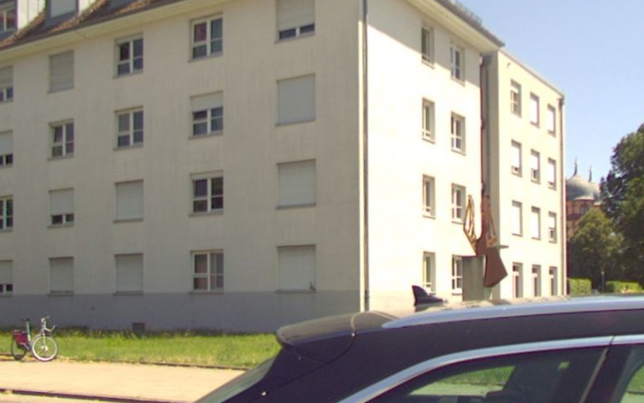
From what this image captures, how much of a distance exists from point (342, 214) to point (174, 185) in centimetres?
705

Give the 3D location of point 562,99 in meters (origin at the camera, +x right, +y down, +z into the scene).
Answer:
(12.58, -5.12, 45.92)

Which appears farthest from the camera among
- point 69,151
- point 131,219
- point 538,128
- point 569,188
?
point 569,188

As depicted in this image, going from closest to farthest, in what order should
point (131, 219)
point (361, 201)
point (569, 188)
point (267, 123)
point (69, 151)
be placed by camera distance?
point (361, 201), point (267, 123), point (131, 219), point (69, 151), point (569, 188)

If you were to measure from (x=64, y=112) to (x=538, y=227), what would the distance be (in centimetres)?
2284

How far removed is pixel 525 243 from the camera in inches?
1547

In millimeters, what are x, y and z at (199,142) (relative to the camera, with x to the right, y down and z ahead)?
(-4384, -2027, 29656)

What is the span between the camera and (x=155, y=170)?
30.6 m

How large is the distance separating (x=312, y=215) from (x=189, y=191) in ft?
17.0

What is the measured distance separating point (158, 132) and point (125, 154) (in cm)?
185

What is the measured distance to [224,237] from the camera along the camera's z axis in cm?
2869

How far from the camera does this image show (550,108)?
144ft

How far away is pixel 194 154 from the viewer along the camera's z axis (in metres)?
29.7

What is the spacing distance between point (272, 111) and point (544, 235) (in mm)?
19450

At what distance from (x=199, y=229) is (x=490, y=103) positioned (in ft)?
50.4

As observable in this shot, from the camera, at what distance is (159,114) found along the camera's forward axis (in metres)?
30.7

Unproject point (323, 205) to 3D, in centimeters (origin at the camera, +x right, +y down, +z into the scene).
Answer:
(0, 12, 2691)

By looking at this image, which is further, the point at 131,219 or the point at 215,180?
the point at 131,219

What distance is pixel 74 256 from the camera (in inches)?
1277

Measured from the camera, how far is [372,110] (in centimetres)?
2664

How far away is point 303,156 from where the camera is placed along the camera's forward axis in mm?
27349

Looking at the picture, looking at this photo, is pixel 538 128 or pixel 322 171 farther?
pixel 538 128

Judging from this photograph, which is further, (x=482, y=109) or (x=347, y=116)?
(x=482, y=109)
